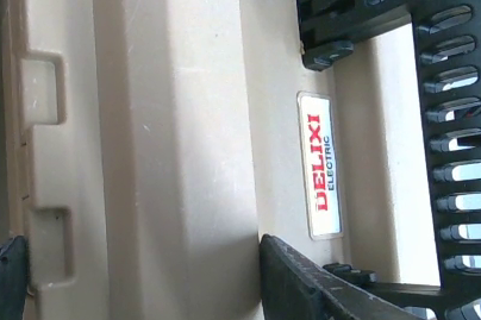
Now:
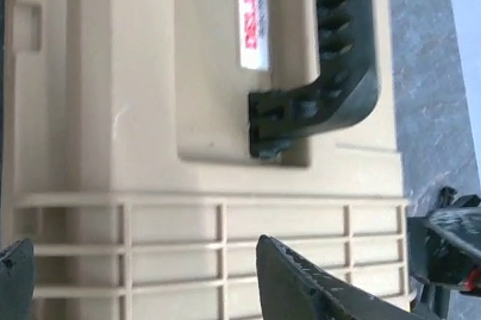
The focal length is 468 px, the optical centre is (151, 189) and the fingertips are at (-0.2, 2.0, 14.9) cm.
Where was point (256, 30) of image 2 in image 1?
[326, 185]
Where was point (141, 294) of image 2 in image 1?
out of view
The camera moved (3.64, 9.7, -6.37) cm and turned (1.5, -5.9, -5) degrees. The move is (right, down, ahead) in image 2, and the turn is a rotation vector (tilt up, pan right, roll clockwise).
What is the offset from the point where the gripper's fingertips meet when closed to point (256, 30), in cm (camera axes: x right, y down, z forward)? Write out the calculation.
Same point in image 1: (326, 185)
Lens distortion: small
Without the rotation = (326, 185) rotated by (-1.5, 5.9, 5) degrees = (383, 215)
Disparity in y = 215 − 30 = 185 px
Pixels from centre = 215 − 189 = 26 px
Depth = (focal length × move down − pixels from centre × move ahead) ÷ disparity = (468 × 9.7 − 26 × (-6.37)) ÷ 185 = (4539.6 − (-165.62)) ÷ 185 = 4705.22 ÷ 185 = 25.4 cm
Right of the camera = (x − centre x) × depth ÷ focal length = (256 − 151) × 25.4 ÷ 468 = 5.7 cm
Down from the camera = (y − centre y) × depth ÷ focal length = (30 − 189) × 25.4 ÷ 468 = -8.6 cm
Offset = (right, down, depth) − fingertips = (5.7, -8.6, 25.4) − (-0.2, 2.0, 14.9) = (5.9, -10.6, 10.5) cm
Between the fingers? no
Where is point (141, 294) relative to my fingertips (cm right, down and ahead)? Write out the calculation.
Same point in image 1: out of view, so can't triangulate
Estimated depth ≈ 18.5 cm
Right of the camera = (x − centre x) × depth ÷ focal length = (141 − 151) × 18.5 ÷ 468 = -0.4 cm
Down from the camera = (y − centre y) × depth ÷ focal length = (294 − 189) × 18.5 ÷ 468 = 4.2 cm
Offset = (right, down, depth) − fingertips = (-0.4, 4.2, 18.5) − (-0.2, 2.0, 14.9) = (-0.2, 2.2, 3.6) cm
Between the fingers? no
